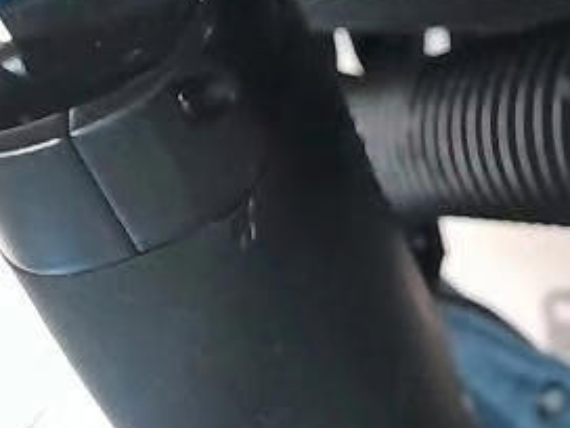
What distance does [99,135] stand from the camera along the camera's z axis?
5.9 centimetres

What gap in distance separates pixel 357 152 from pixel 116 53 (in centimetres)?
2.7

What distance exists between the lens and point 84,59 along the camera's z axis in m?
0.061

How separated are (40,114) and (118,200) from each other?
0.011m

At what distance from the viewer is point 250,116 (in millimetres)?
61

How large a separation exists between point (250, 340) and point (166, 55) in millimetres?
30

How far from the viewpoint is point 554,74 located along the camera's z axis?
8.0cm

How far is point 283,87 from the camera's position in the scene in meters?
0.064

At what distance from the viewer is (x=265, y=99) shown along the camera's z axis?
6.2cm

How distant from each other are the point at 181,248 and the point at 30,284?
0.052ft

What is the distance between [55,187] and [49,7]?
1.6 centimetres

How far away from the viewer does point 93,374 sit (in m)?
0.073

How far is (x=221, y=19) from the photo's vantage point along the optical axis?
60 millimetres

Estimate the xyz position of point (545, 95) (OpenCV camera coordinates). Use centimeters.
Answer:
(3.5, -1.6, 8.1)

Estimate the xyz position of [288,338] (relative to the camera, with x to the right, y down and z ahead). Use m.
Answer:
(0.000, 0.013, 0.069)

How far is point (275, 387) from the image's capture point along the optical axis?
7.1 cm

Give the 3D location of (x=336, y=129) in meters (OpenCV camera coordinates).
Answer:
(0.006, -0.009, 0.070)
